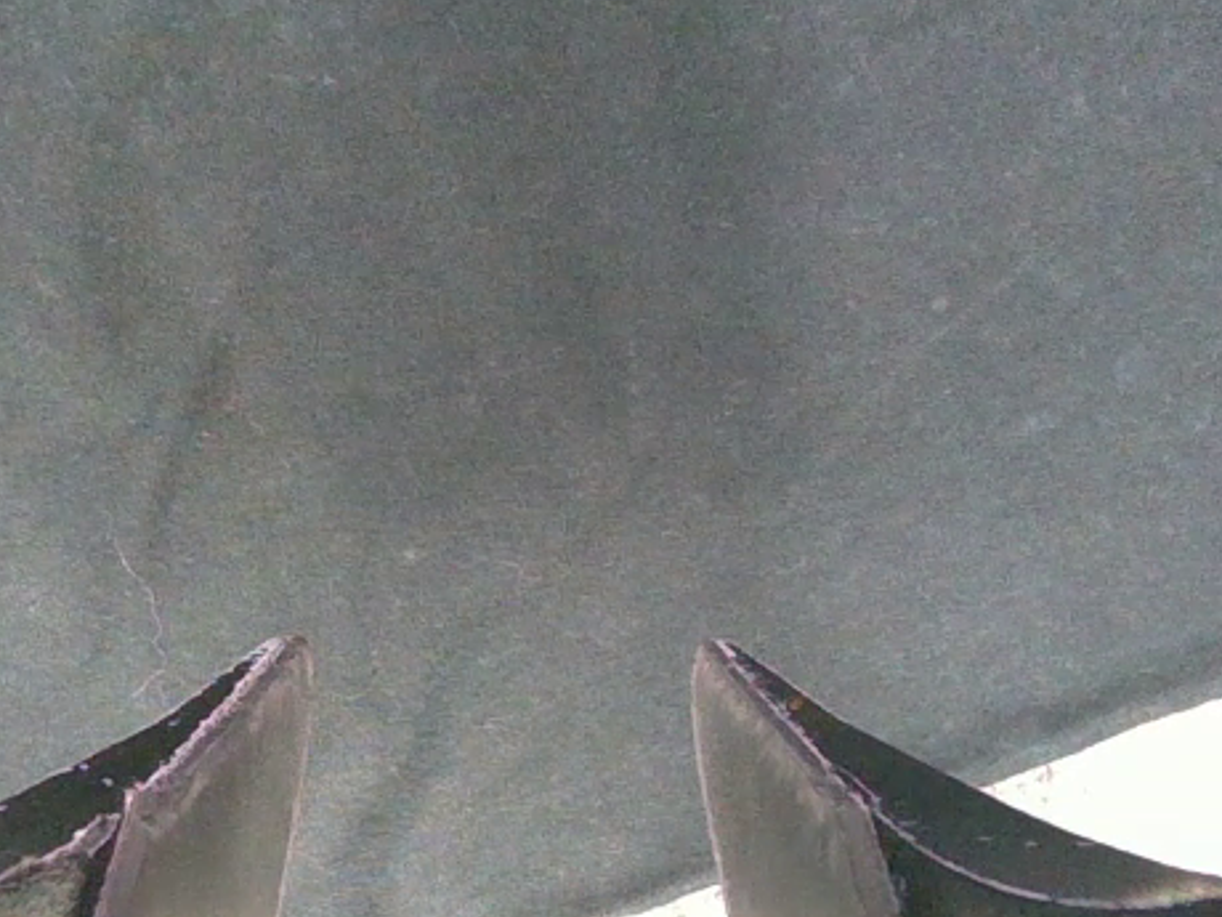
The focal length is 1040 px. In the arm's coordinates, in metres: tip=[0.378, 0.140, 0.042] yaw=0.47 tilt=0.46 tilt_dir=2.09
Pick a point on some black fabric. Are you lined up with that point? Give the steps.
Black fabric: at (508, 293)
Spot straight below the gripper: (504, 573)
Gap right in the image ~ 0.002 m
Gap up in the image ~ 0.047 m
Image right, in the arm's axes = (cos(yaw), sin(yaw)) = (cos(0.47), sin(0.47)) = (0.892, 0.453)
Image up, in the arm's axes = (-sin(yaw), cos(yaw)) = (-0.453, 0.892)
Move = gap right * image right + gap up * image up = 0.002 * (0.892, 0.453) + 0.047 * (-0.453, 0.892) = (-0.020, 0.043) m
Goal = tip + move = (0.378, 0.140) + (-0.020, 0.043) = (0.358, 0.183) m
Length of the move = sqrt((-0.020)**2 + 0.043**2) = 0.047 m
Lined up (within 0.02 m)? 0.047 >= 0.02, so no
